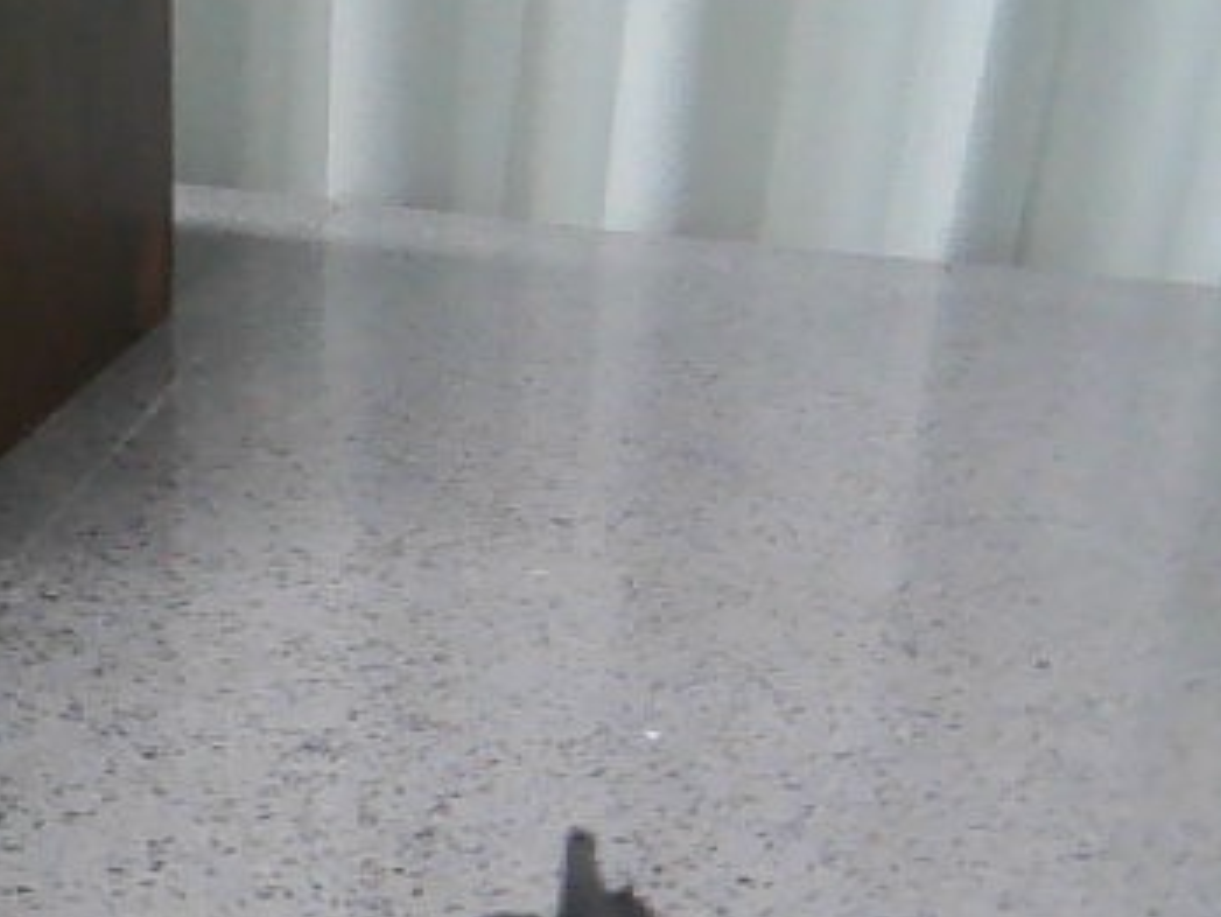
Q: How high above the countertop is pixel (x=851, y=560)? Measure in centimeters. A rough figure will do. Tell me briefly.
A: Its height is 0 cm.
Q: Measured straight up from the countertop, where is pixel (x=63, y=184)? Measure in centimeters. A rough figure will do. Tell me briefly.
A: It's 6 cm up.
